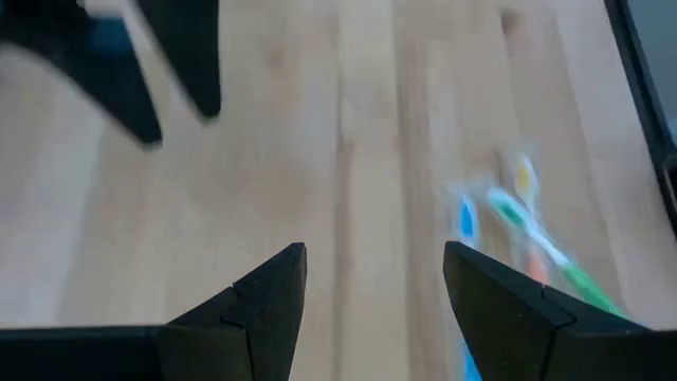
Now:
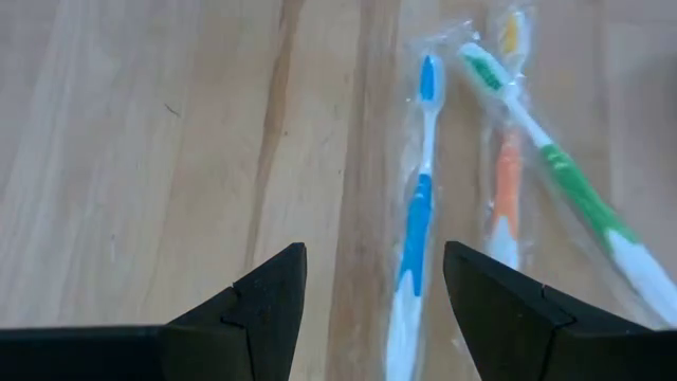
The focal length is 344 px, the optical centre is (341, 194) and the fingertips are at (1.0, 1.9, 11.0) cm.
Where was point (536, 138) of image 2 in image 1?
[556, 259]
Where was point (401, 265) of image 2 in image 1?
[466, 376]
